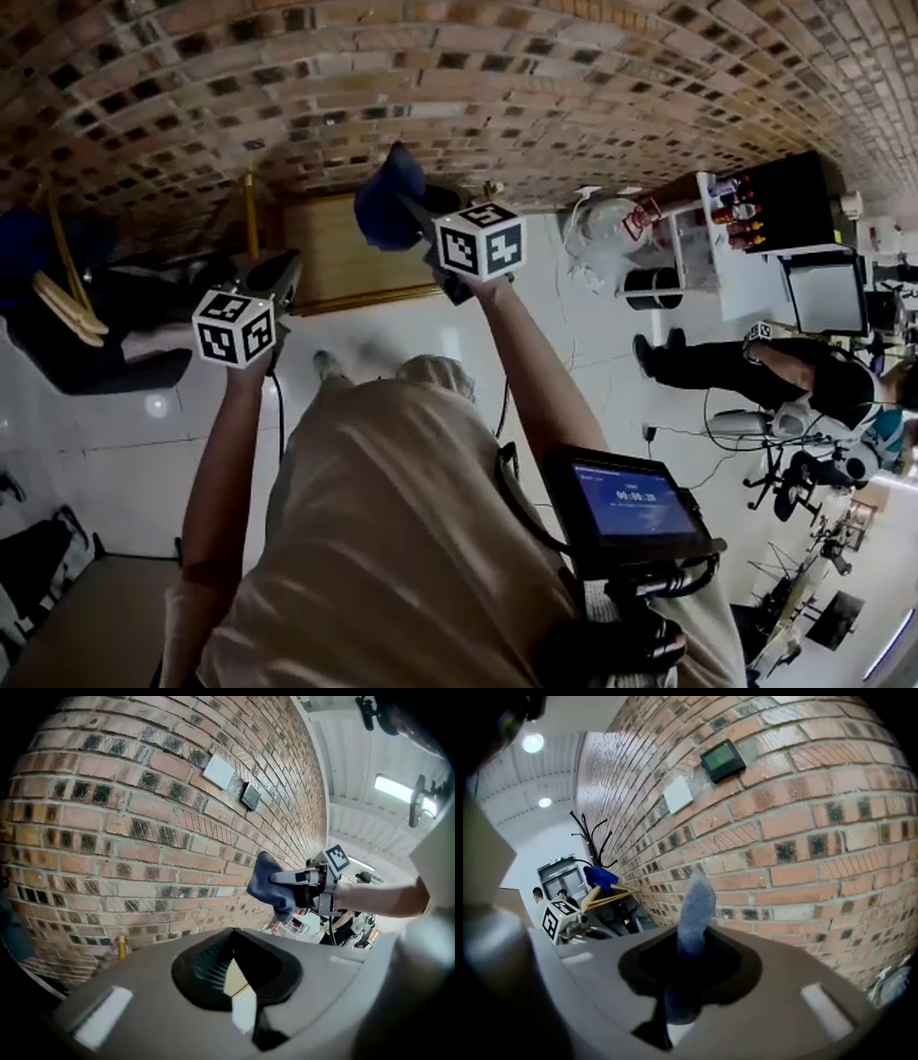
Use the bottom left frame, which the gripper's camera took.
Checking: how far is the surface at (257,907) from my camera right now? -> 35.0 inches
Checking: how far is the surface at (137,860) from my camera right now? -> 9.3 inches
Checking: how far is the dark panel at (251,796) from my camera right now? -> 13.9 inches
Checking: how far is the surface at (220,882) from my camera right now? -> 18.6 inches
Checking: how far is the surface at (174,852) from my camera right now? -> 11.6 inches
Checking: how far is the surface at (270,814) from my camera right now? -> 19.0 inches
